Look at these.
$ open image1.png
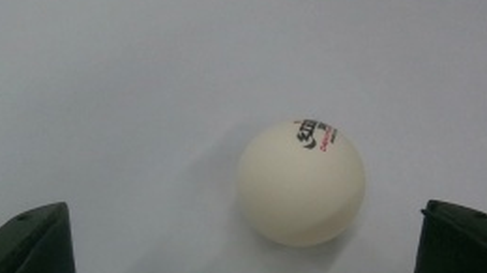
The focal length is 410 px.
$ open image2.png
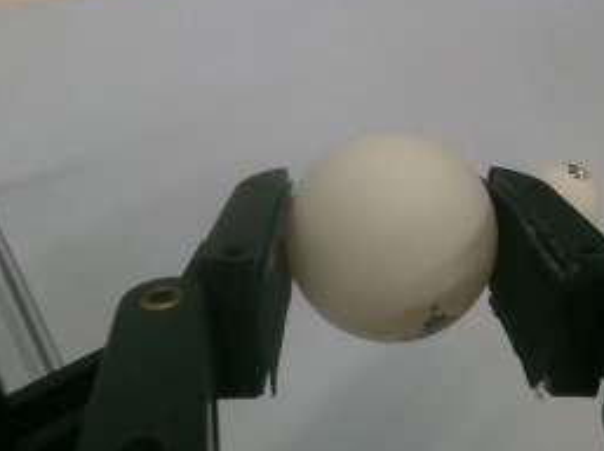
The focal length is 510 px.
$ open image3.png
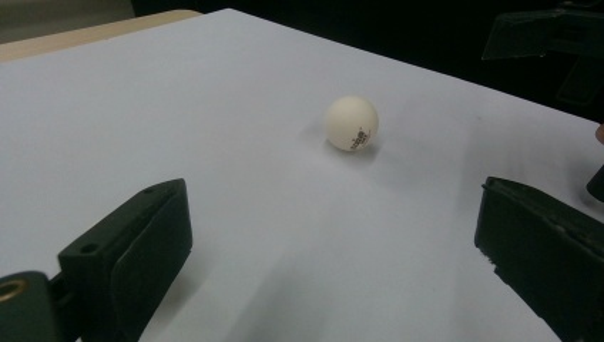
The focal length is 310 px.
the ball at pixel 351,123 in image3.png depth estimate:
21 cm.
